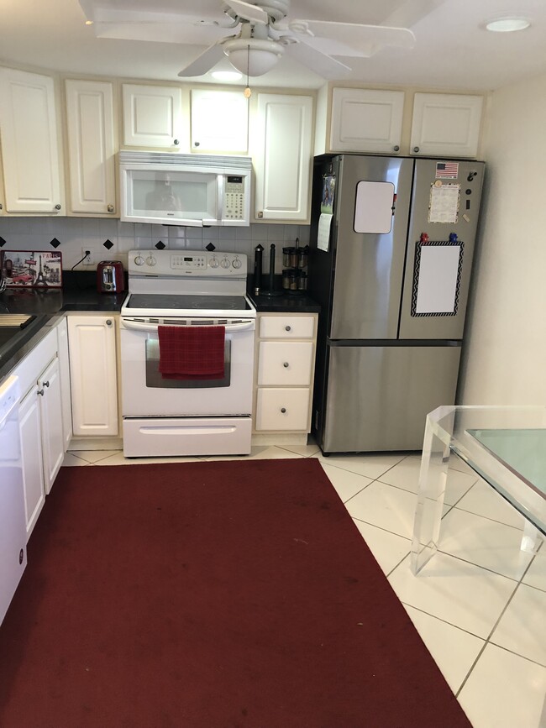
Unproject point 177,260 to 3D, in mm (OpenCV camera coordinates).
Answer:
(-590, -640, 3697)

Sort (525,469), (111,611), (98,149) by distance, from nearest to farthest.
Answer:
(525,469) < (111,611) < (98,149)

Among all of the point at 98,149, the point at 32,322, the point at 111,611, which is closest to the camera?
the point at 111,611

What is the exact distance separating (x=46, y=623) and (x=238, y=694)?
765 mm

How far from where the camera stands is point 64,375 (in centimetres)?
325

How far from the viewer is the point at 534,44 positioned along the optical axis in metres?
2.43

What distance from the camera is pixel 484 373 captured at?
11.3ft

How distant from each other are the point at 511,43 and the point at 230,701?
2.65 metres

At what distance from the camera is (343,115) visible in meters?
3.28

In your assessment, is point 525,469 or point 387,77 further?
point 387,77

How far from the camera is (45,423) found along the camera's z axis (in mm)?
2793

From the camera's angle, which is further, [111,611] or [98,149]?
[98,149]

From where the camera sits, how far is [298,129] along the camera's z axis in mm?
3502

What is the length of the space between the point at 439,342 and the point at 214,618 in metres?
2.07

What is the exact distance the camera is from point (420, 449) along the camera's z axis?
3727mm

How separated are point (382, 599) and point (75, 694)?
1171 millimetres

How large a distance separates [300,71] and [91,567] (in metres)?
2.56

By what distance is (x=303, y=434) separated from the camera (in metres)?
3.78

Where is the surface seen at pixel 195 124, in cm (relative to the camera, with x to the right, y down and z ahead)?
(-45, -137, 342)

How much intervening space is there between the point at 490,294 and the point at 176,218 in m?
1.84

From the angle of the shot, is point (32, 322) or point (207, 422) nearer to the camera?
point (32, 322)

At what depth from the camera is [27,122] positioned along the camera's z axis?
317 cm

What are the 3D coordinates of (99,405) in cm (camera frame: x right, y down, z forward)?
(-101, 24, 346)
